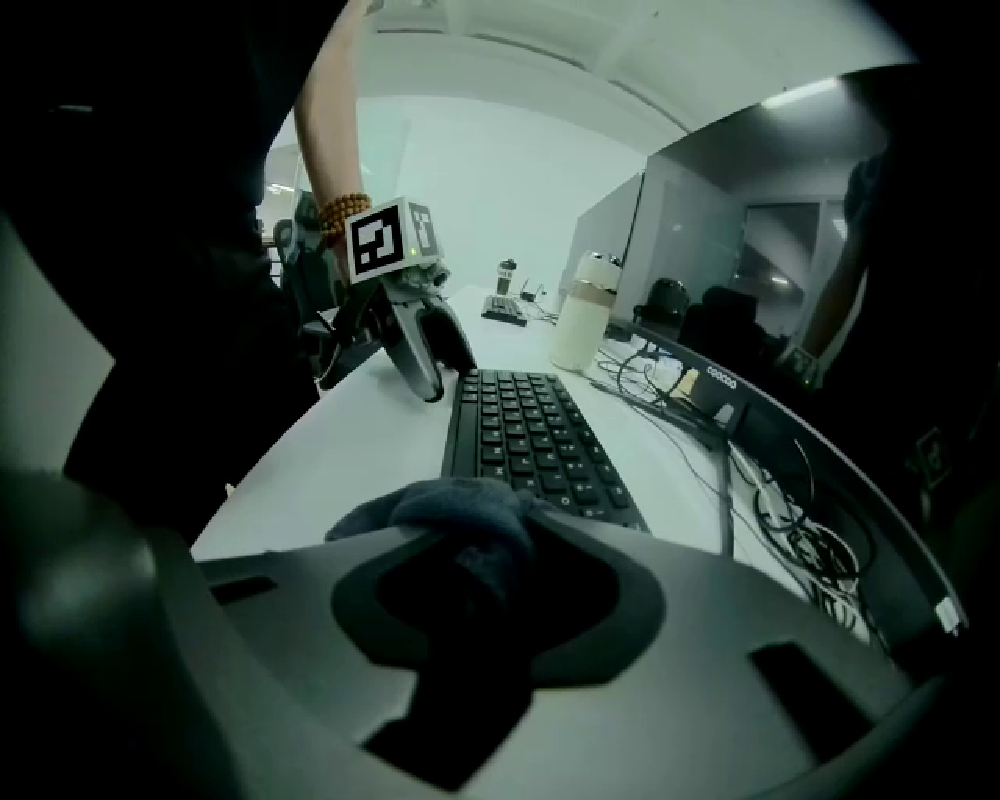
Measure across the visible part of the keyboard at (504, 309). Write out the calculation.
Actual span ≈ 13.8 cm
Opposite edges: (483, 304), (524, 314)
Apparent span = √((524 - 483)² + (314 - 304)²) = 42 px
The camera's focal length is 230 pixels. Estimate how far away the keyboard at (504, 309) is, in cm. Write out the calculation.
Distance = focal length × actual span / apparent span = 230 × 13.8 / 42 = 75.6 cm
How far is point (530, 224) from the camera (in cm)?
187.7
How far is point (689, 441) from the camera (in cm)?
27.6
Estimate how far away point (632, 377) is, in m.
0.482
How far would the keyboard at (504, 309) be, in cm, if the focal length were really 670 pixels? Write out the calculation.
Distance = focal length × actual span / apparent span = 670 × 13.8 / 42 = 220.1 cm
